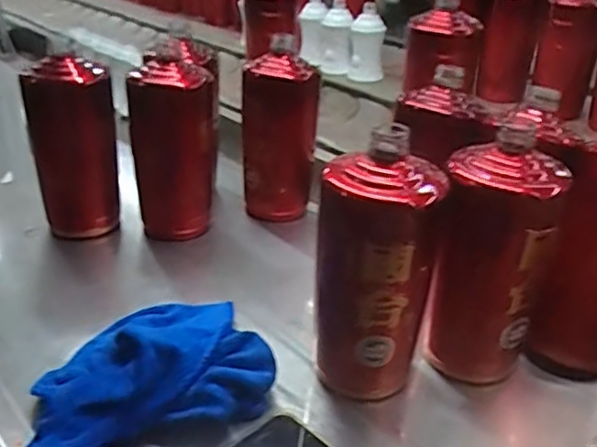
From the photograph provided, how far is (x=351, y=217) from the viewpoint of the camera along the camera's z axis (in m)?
0.389

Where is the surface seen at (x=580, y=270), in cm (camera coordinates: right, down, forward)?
(21.2, 3.6, 45.7)

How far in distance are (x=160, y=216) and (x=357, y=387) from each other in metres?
0.298

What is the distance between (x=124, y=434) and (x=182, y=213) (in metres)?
0.277

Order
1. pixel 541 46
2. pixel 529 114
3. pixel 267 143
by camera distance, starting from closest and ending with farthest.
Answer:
pixel 529 114 → pixel 267 143 → pixel 541 46

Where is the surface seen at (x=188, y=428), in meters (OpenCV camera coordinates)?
(-0.074, 0.138, 0.408)

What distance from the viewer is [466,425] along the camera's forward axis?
44.5cm

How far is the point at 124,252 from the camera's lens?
62.4cm

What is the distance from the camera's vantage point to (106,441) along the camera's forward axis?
0.389 m

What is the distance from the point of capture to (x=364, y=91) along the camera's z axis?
91.5cm

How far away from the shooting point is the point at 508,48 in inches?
34.02

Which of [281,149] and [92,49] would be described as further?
[92,49]

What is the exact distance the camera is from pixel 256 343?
44.4cm

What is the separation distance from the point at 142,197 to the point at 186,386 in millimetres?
281

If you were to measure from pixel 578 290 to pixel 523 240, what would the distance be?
10.1cm

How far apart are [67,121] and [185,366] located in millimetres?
325

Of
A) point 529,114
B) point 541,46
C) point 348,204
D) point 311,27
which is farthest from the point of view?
point 311,27

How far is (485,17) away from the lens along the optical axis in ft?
2.907

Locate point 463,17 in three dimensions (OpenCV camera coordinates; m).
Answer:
(0.175, -0.219, 0.644)

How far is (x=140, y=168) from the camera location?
0.605 m

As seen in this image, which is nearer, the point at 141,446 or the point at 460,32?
the point at 141,446

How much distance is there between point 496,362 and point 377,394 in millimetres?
95

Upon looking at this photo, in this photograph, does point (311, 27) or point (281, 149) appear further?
point (311, 27)
